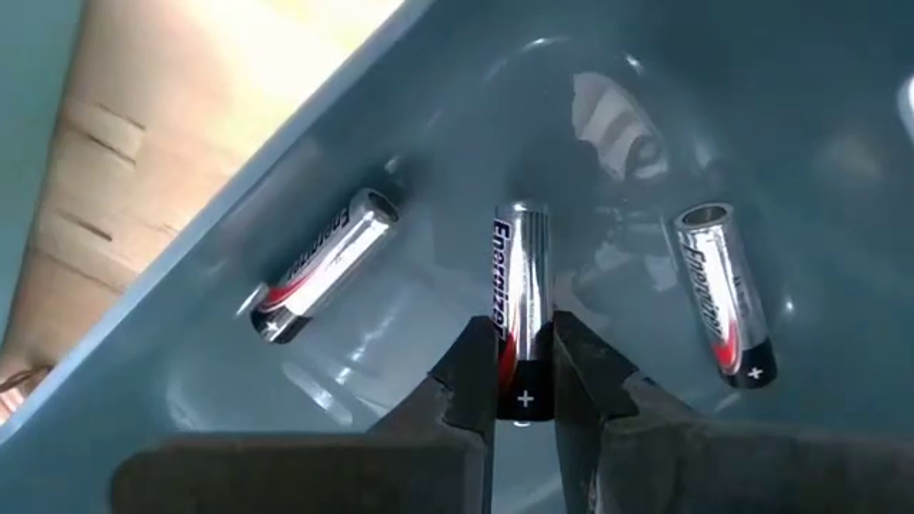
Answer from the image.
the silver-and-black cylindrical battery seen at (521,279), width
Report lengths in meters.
0.012
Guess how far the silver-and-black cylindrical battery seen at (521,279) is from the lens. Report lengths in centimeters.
9.7
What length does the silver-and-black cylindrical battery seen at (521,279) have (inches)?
1.8
